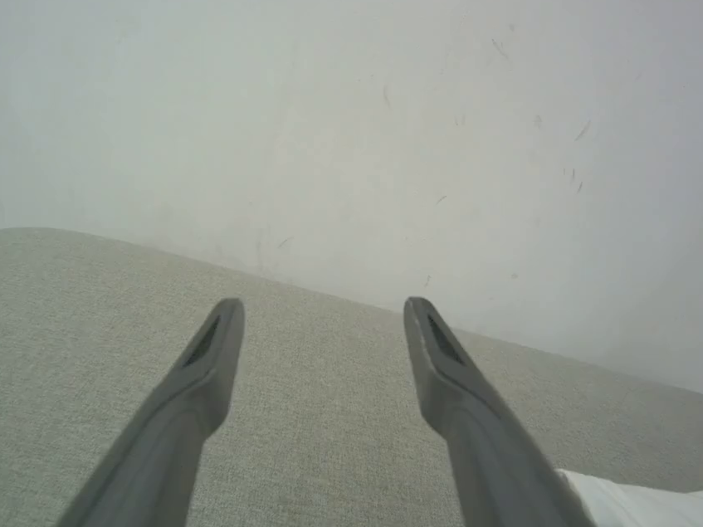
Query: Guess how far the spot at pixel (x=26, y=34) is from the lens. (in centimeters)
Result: 53.1 centimeters
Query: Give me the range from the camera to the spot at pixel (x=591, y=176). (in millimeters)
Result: 597 millimeters
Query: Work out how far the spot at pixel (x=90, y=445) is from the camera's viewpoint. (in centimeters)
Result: 22.0 centimeters
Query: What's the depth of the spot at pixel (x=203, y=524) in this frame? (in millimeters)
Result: 198 millimeters
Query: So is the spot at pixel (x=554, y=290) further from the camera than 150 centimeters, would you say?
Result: nope
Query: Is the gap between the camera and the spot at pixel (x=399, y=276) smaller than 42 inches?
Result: yep
